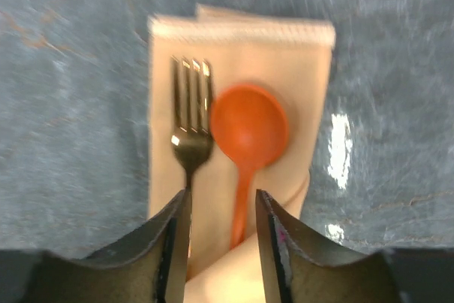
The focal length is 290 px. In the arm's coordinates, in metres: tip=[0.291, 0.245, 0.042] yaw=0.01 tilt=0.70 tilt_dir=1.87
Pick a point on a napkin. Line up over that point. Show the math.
Napkin: pixel (283, 56)
Spot straight below the gripper: (227, 191)
Error right in the picture ≈ 0.028 m
Error up in the picture ≈ 0.069 m
Picture right, in the arm's axes = (cos(yaw), sin(yaw)) = (cos(0.01), sin(0.01)) = (1.000, 0.010)
Picture up, in the arm's axes = (-sin(yaw), cos(yaw)) = (-0.010, 1.000)
Move = error right * picture right + error up * picture up = 0.028 * (1.000, 0.010) + 0.069 * (-0.010, 1.000) = (0.027, 0.069) m
Target = tip + move = (0.291, 0.245) + (0.027, 0.069) = (0.318, 0.314) m
Length of the move = sqrt(0.027^2 + 0.069^2) = 0.074 m
Already lined up (within 0.02 m)? 0.074 >= 0.02, so no
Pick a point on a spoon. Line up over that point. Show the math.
Spoon: pixel (249, 128)
Spot straight below the gripper: (227, 191)
Error right in the picture ≈ 0.012 m
Error up in the picture ≈ 0.034 m
Picture right, in the arm's axes = (cos(yaw), sin(yaw)) = (cos(0.01), sin(0.01)) = (1.000, 0.010)
Picture up, in the arm's axes = (-sin(yaw), cos(yaw)) = (-0.010, 1.000)
Move = error right * picture right + error up * picture up = 0.012 * (1.000, 0.010) + 0.034 * (-0.010, 1.000) = (0.012, 0.034) m
Target = tip + move = (0.291, 0.245) + (0.012, 0.034) = (0.303, 0.279) m
Length of the move = sqrt(0.012^2 + 0.034^2) = 0.036 m
Already lined up (within 0.02 m)? 0.036 >= 0.02, so no
